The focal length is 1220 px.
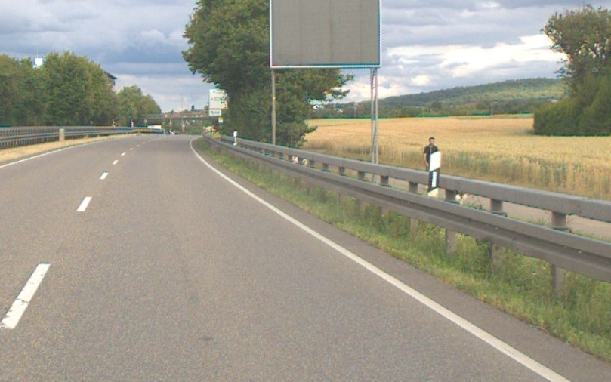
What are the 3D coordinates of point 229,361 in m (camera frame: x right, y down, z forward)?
(-0.49, 1.05, 7.92)

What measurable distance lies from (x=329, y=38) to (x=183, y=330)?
104 feet

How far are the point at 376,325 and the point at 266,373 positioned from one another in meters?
2.19

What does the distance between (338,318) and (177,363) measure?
2316mm

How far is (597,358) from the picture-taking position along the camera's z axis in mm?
8305

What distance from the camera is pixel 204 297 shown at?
425 inches

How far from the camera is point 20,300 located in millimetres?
10209

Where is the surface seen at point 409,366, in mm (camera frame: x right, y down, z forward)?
(650, 1060, 7946)

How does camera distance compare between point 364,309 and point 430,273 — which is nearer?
point 364,309

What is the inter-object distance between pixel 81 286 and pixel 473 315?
362cm

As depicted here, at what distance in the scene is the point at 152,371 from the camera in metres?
7.51

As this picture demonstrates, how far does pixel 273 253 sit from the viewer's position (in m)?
14.6

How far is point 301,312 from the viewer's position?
32.9ft

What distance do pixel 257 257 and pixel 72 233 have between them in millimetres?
3501

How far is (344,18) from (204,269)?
2797 centimetres

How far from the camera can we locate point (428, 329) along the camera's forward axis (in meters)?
9.29

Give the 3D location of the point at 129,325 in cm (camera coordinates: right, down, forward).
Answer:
(-133, 97, 920)

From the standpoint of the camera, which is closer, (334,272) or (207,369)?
(207,369)

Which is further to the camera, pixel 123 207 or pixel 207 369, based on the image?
pixel 123 207

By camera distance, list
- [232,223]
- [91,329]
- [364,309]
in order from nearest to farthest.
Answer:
[91,329] < [364,309] < [232,223]

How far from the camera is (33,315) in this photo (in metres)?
9.43

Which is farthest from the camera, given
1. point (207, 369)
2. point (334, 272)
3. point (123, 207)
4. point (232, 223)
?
point (123, 207)

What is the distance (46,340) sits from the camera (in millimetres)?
8465
